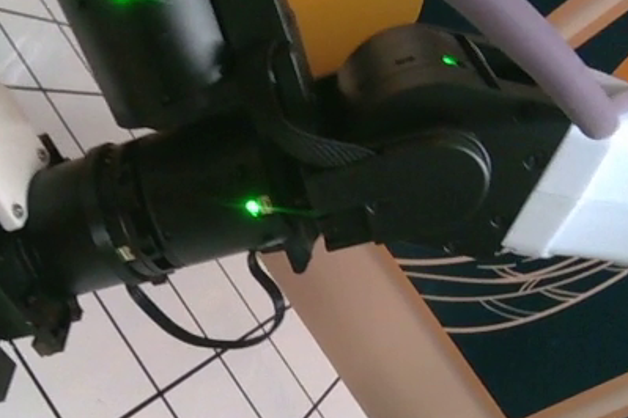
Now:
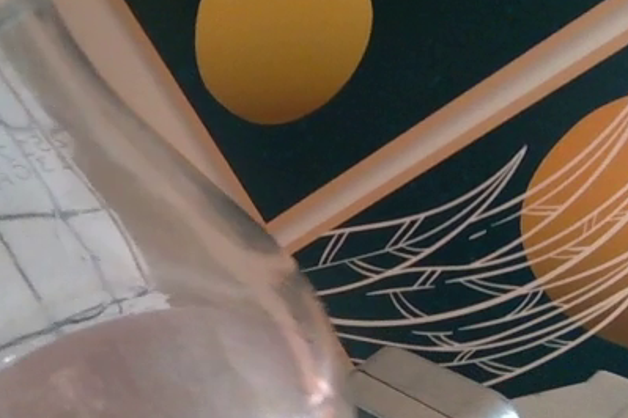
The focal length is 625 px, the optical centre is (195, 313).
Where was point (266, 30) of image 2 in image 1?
[328, 1]
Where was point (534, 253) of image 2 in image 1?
hidden
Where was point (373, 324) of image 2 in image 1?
[441, 262]
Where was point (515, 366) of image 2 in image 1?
[578, 292]
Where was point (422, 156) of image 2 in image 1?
hidden
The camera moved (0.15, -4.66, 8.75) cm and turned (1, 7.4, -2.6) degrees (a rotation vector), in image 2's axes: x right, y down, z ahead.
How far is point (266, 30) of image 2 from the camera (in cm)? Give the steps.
Match in image 1: (328, 1)
Lens distortion: small
Corrected for the turn = (328, 1) rotated by (-1, -7.4, 2.6) degrees = (258, 25)
Parallax in x = 258 − 266 = -8 px, too small to triangulate
Depth by eye ≈ 62.3 cm
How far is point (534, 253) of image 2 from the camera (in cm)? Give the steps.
Match in image 1: hidden, so can't triangulate
Depth by eye ≈ 57.8 cm
